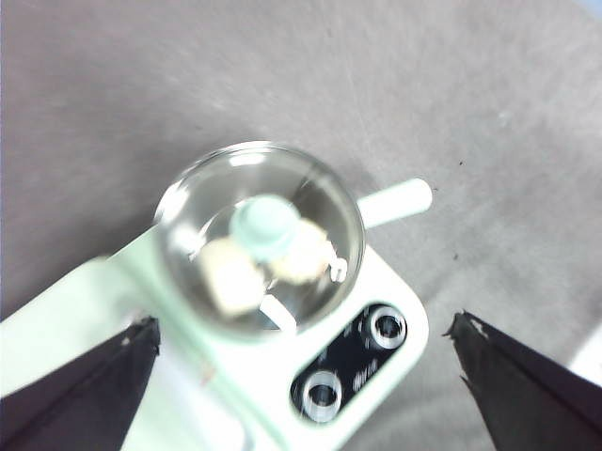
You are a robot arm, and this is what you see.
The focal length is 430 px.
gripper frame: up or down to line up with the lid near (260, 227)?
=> Move down.
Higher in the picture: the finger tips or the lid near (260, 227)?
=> In the picture, the lid near (260, 227) appears higher than the finger tips.
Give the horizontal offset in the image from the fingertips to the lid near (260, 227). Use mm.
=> Just about 33 mm left.
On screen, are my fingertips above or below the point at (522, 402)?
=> In the picture, the fingertips are above the point at (522, 402).
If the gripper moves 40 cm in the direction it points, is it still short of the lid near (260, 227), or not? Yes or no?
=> No.
